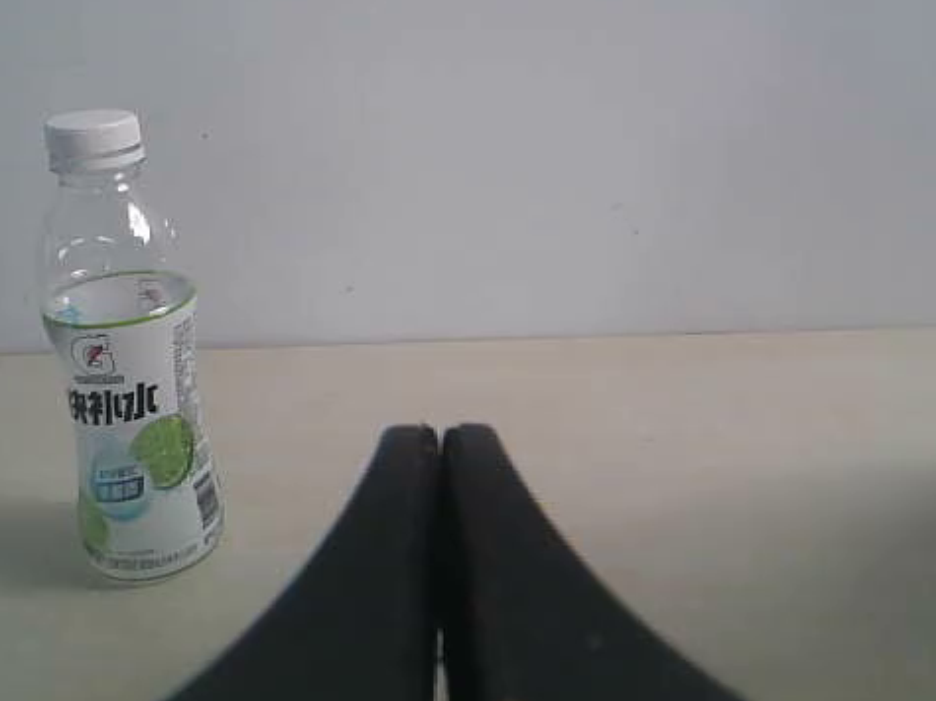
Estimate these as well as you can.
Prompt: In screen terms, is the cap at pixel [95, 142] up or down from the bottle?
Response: up

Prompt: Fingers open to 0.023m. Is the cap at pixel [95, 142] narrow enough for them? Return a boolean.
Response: false

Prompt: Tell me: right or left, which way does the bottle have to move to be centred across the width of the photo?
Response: right

